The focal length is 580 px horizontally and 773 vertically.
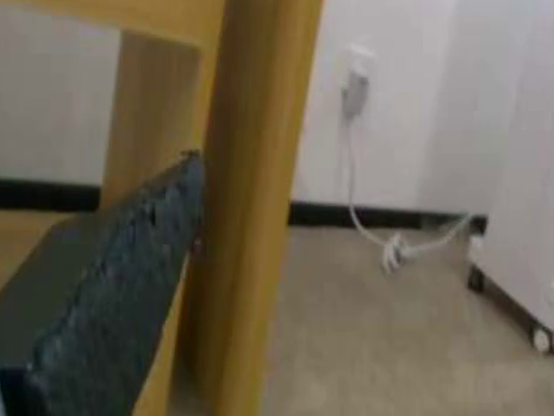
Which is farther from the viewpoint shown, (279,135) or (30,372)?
(279,135)

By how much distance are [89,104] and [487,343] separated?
92.6cm

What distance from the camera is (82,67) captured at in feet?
4.12

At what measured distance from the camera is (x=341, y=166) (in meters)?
1.59

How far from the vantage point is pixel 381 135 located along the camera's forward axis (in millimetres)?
1620

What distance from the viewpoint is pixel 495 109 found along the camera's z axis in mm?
1767

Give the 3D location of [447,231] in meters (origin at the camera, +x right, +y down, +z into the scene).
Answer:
(0.543, 0.058, 1.794)

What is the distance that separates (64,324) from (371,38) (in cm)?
150.9

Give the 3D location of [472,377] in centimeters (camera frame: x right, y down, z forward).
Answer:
(38.5, 25.3, 110.6)

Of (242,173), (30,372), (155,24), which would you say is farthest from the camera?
(242,173)

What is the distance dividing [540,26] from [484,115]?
505mm

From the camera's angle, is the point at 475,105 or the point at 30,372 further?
the point at 475,105

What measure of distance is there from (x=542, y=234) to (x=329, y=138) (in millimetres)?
588

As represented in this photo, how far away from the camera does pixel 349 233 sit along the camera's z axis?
63.87 inches

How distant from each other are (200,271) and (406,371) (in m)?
0.43

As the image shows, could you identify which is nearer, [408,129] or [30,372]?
[30,372]

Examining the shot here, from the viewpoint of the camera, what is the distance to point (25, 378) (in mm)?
75

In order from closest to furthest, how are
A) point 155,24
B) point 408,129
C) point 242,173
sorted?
point 155,24 < point 242,173 < point 408,129

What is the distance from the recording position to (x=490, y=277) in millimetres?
1399

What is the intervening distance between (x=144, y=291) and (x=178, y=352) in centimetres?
90.1

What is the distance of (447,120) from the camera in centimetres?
170.1

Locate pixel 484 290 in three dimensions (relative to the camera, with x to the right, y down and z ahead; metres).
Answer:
(0.553, 0.167, 1.488)

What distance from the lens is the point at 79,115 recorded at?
1279 millimetres
